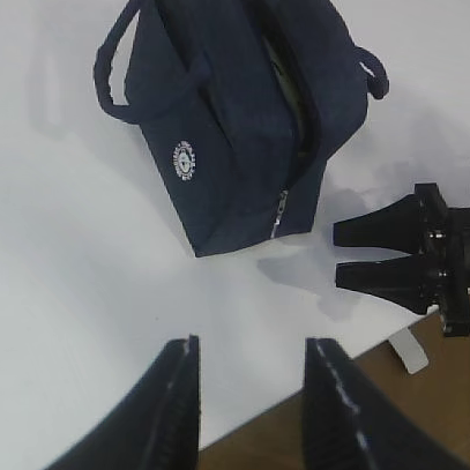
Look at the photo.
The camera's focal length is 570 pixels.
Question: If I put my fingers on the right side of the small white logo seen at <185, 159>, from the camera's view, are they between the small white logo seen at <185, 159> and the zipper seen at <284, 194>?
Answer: Yes

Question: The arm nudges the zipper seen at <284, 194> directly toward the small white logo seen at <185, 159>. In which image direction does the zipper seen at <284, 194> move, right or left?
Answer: Left

